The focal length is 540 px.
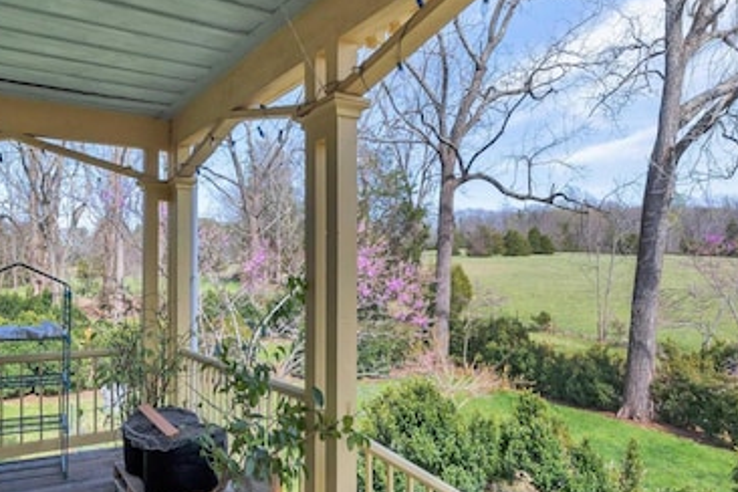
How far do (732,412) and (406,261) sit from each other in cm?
380

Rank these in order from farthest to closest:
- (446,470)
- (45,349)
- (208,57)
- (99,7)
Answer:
(45,349), (446,470), (208,57), (99,7)

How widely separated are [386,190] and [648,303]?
340 centimetres

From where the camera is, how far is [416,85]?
8.10 m

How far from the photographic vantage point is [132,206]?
8163mm

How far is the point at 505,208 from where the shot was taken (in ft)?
24.7

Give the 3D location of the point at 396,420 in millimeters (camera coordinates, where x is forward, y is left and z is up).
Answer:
(4074, -194, -1351)

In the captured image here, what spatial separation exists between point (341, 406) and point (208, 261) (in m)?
5.60

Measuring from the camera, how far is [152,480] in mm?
2757

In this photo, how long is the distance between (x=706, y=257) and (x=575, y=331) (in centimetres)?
156

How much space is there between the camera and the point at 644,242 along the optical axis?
6258 millimetres

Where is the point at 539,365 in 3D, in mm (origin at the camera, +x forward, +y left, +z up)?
(6647, -2036, -1484)

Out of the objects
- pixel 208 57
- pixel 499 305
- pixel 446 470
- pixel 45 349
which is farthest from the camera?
pixel 499 305

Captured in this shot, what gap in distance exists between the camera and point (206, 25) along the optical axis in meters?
2.78

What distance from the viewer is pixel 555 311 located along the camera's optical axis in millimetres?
6799

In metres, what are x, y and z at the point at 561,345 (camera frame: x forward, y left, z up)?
(6.65, -2.29, -1.23)

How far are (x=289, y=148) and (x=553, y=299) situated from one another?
13.0 ft

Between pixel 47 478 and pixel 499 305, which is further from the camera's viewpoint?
pixel 499 305

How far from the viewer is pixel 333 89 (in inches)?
95.1

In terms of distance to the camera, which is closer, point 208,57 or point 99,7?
point 99,7

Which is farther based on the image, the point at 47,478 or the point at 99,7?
the point at 47,478

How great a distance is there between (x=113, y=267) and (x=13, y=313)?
168 centimetres

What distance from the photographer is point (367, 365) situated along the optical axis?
695cm
